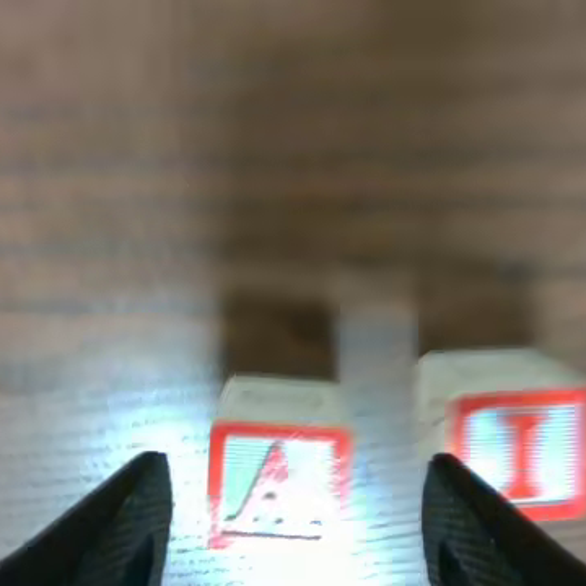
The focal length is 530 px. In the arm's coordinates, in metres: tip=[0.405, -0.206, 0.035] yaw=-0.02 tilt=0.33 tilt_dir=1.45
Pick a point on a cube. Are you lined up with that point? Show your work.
Cube: at (275, 482)
Going straight down, the gripper lands at: (284, 445)
Gap right in the image ≈ -0.002 m
Gap up in the image ≈ -0.008 m
Image right, in the arm's axes = (cos(yaw), sin(yaw)) = (cos(-0.02), sin(-0.02)) = (1.000, -0.020)
Image up, in the arm's axes = (-sin(yaw), cos(yaw)) = (0.020, 1.000)
Move = gap right × image right + gap up × image up = -0.002 × (1.000, -0.020) + (-0.008) × (0.020, 1.000) = (-0.002, -0.008) m
New position = tip + move = (0.405, -0.206) + (-0.002, -0.008) = (0.403, -0.214) m
Distance to move = √((-0.002)² + (-0.008)²) = 0.008 m
Lined up (within 0.02 m)? 0.008 < 0.02, so yes
